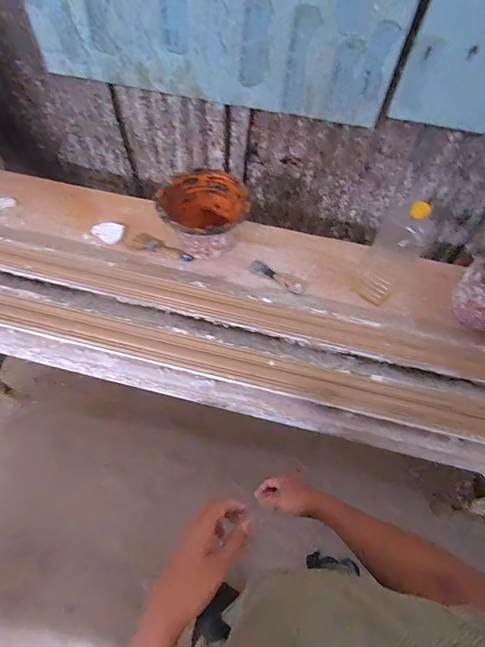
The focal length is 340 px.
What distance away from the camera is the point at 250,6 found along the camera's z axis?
0.95 m

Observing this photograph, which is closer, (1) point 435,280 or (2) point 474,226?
(1) point 435,280

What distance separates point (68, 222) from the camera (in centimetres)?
108.5

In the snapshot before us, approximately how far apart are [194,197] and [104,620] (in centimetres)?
152.2

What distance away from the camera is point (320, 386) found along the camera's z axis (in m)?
0.77

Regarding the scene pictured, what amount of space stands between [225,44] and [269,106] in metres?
0.23

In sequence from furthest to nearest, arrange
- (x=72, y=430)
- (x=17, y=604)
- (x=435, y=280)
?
(x=72, y=430)
(x=17, y=604)
(x=435, y=280)

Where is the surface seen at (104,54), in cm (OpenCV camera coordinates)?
(-47.5, -92.3, 115.4)

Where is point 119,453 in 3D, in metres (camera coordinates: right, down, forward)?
(-0.584, 0.616, 1.593)

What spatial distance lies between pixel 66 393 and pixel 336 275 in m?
1.35

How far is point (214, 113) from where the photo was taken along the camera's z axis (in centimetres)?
124.8

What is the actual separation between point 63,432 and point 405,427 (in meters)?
1.45

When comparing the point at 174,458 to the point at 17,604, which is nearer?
the point at 17,604

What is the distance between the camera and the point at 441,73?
1.00 metres

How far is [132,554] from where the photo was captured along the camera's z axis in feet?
4.62

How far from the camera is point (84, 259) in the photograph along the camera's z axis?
0.90 metres

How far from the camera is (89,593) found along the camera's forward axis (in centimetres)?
127.1

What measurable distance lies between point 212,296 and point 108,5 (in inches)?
38.94

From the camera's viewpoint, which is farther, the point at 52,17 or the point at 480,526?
the point at 480,526

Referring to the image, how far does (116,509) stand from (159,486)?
0.689 ft

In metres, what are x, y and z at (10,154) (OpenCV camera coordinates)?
(-1.139, -0.827, 1.647)

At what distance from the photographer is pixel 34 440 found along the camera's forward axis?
1477 mm

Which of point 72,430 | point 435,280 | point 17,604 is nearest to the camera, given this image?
point 435,280
